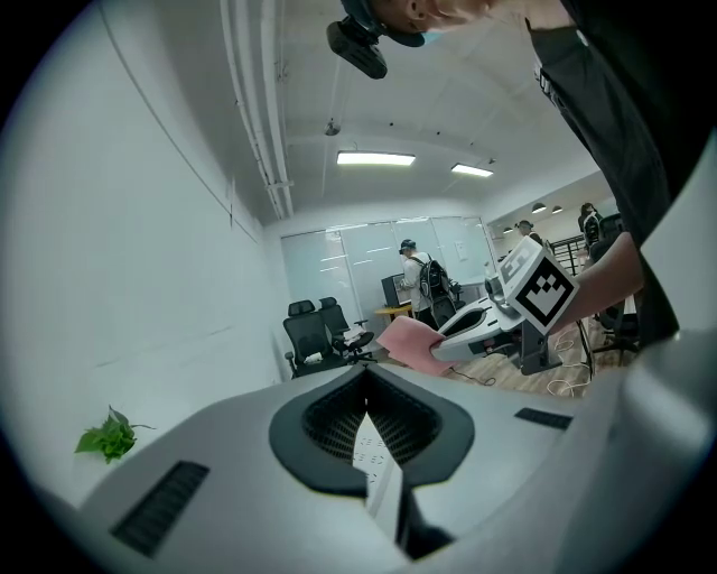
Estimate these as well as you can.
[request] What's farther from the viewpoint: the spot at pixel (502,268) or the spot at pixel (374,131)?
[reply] spot at pixel (374,131)
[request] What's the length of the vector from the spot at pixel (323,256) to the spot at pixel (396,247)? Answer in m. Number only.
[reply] 1.47
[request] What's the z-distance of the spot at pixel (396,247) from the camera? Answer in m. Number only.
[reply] 3.36
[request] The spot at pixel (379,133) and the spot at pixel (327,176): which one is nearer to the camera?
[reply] spot at pixel (379,133)
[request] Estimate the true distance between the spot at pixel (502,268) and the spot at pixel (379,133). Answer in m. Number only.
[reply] 3.31
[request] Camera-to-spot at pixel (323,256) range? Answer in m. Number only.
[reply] 2.96
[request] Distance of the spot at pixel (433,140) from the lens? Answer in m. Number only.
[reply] 2.60
